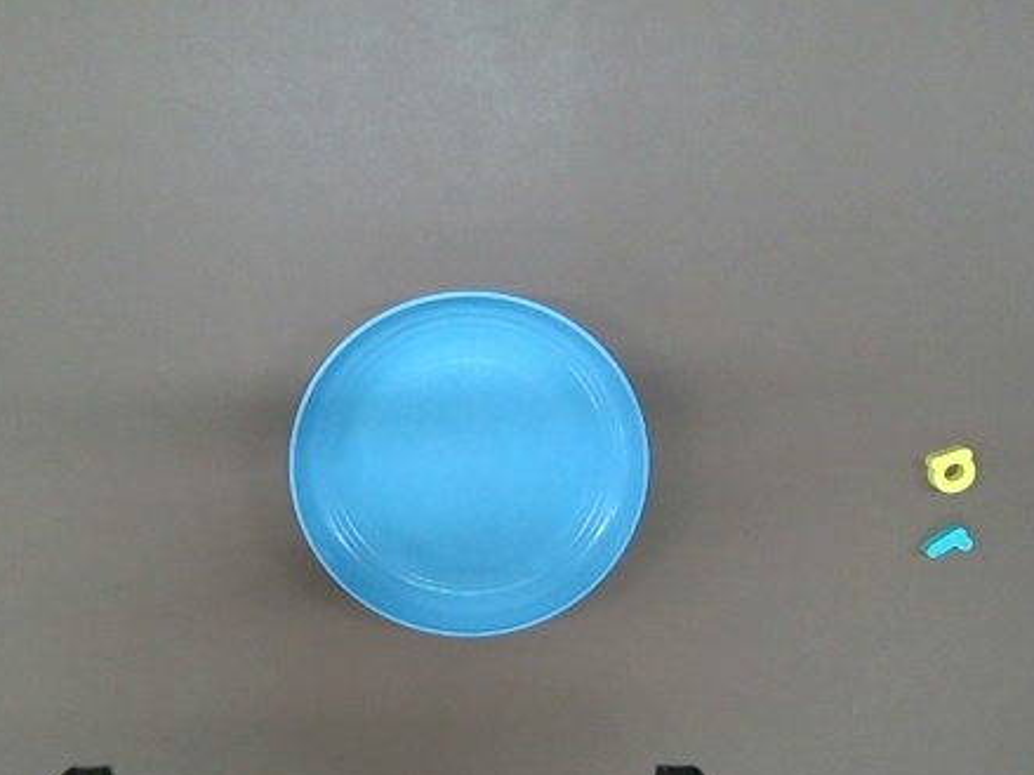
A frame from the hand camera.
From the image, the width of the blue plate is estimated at 19.8cm.
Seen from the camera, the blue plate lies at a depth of 51.9cm.
